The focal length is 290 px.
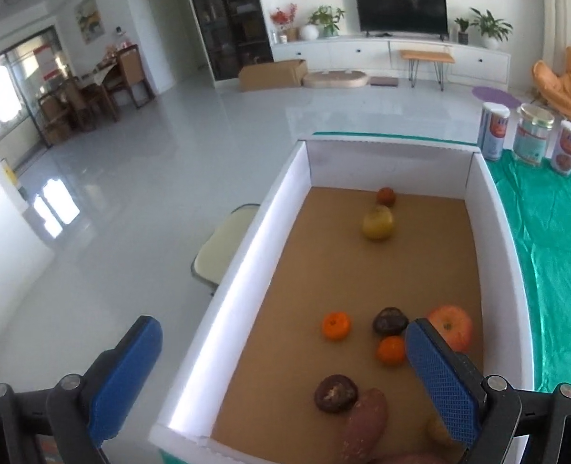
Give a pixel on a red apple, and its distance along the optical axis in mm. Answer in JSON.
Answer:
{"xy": [453, 325], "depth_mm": 249}

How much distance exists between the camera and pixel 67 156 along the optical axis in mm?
2898

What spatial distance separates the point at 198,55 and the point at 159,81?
802mm

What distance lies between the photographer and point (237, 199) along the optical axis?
155.3 cm

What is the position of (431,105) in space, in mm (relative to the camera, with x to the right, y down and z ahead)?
(1123, -971, 1911)

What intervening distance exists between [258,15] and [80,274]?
2.818 m

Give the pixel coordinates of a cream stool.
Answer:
[221, 248]

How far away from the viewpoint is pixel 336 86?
2395 mm

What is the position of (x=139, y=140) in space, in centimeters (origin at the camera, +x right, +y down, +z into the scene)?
(-141.1, -89.2, 251.0)

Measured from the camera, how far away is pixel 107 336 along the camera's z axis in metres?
1.086

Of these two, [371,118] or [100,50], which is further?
[100,50]

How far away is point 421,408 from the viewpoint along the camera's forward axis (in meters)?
0.247

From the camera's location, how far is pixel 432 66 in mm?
2185

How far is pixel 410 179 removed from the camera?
0.464 meters

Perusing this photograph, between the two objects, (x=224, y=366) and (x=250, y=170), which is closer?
(x=224, y=366)

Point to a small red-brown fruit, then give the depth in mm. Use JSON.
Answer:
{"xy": [386, 195], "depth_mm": 464}

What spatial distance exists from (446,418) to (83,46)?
530.7cm

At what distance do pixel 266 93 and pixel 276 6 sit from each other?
3.307 ft

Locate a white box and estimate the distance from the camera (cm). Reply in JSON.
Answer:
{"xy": [233, 287], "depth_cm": 31.0}

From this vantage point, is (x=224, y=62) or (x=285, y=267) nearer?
(x=285, y=267)

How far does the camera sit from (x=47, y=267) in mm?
1491

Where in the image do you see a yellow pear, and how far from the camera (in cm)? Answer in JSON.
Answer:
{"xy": [377, 224], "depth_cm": 41.3}
